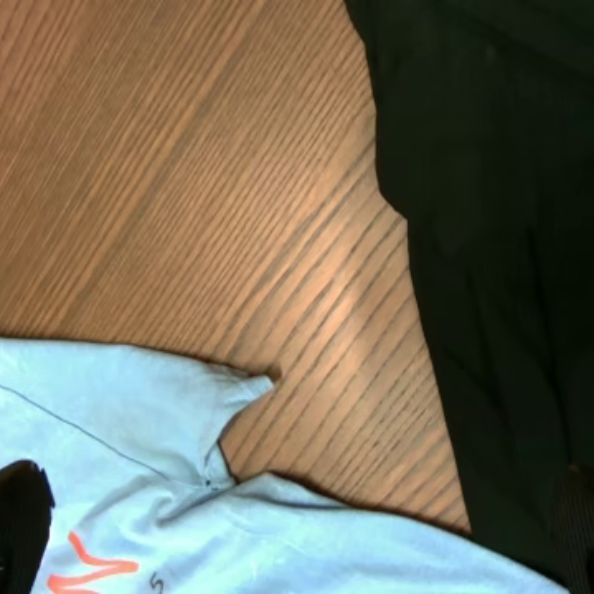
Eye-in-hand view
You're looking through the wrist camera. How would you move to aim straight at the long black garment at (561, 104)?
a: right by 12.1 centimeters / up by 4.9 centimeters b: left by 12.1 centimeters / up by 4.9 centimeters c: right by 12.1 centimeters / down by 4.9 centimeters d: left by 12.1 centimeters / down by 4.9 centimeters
a
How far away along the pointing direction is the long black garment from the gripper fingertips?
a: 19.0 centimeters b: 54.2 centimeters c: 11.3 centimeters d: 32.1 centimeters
a
